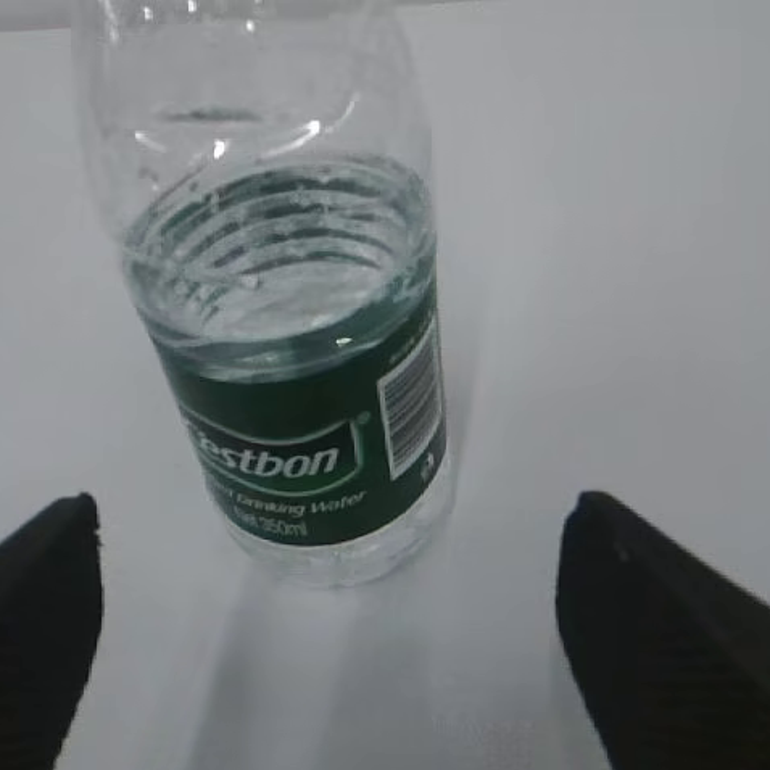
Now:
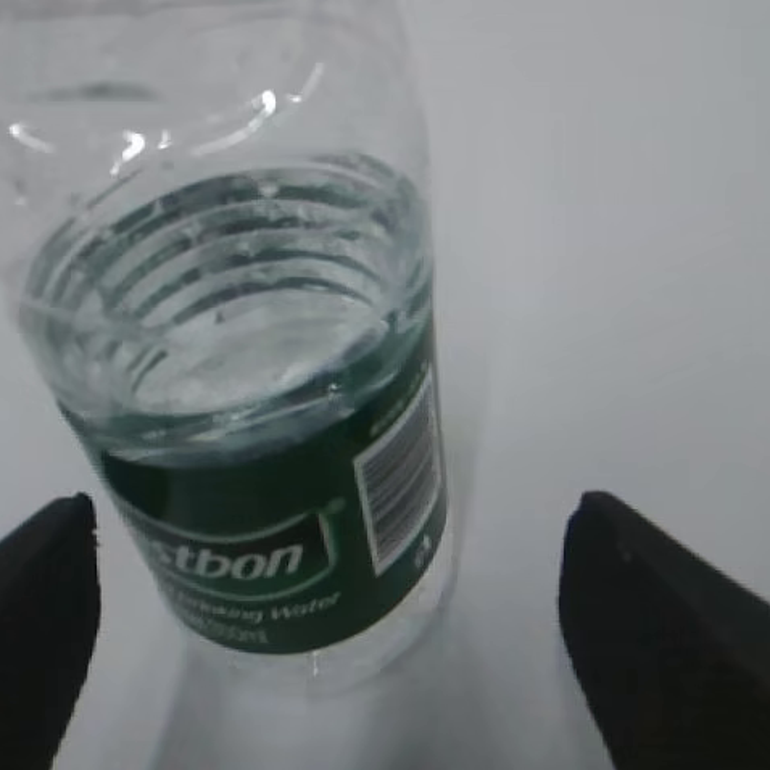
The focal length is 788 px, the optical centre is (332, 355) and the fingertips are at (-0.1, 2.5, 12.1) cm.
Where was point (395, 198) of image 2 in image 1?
[406, 189]
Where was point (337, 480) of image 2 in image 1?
[365, 394]
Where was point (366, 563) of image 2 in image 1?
[385, 467]
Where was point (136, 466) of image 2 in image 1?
[207, 381]
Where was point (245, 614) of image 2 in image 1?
[291, 508]
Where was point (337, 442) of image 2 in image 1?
[366, 365]
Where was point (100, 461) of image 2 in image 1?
[176, 378]
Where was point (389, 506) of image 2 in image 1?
[402, 423]
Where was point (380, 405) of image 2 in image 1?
[397, 340]
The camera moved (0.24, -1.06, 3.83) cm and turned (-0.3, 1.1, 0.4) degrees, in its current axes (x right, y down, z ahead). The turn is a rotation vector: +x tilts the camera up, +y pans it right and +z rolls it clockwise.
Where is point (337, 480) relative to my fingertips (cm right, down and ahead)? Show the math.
In image 1: (365, 394)
Lens distortion: small
Without the rotation = (365, 394) rotated by (0.3, -1.1, -0.4) degrees = (350, 390)
Shift in y = 390 - 480 = -90 px
Pixels from centre = 390 - 355 = 35 px
Depth = (focal length · move down - pixels from centre · move ahead) / shift = (788 · (-1.06) - 35 · 3.83) / (-90) = (-835.28 - 134.05) / (-90) = -969.33 / (-90) = 10.8 cm
Right of the camera = (x - centre x) · depth / focal length = (337 - 332) · 10.8 / 788 = 0.1 cm
Down from the camera = (y - centre y) · depth / focal length = (480 - 355) · 10.8 / 788 = 1.7 cm
From the fingertips = (right, down, depth) - fingertips = (0.1, 1.7, 10.8) - (-0.1, 2.5, 12.1) = (0.2, -0.8, -1.3) cm
Would closing now pinch that exact spot? maybe
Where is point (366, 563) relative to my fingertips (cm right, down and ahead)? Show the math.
In image 1: (385, 467)
Lens distortion: small
Without the rotation = (385, 467) rotated by (0.3, -1.1, -0.4) degrees = (371, 462)
Shift in y = 462 - 563 = -101 px
Pixels from centre = 462 - 355 = 107 px
Depth = (focal length · move down - pixels from centre · move ahead) / shift = (788 · (-1.06) - 107 · 3.83) / (-101) = (-835.28 - 409.81) / (-101) = -1245.09 / (-101) = 12.3 cm
Right of the camera = (x - centre x) · depth / focal length = (366 - 332) · 12.3 / 788 = 0.5 cm
Down from the camera = (y - centre y) · depth / focal length = (563 - 355) · 12.3 / 788 = 3.2 cm
From the fingertips = (right, down, depth) - fingertips = (0.5, 3.2, 12.3) - (-0.1, 2.5, 12.1) = (0.6, 0.7, 0.2) cm
Would closing now pinch that exact spot? yes
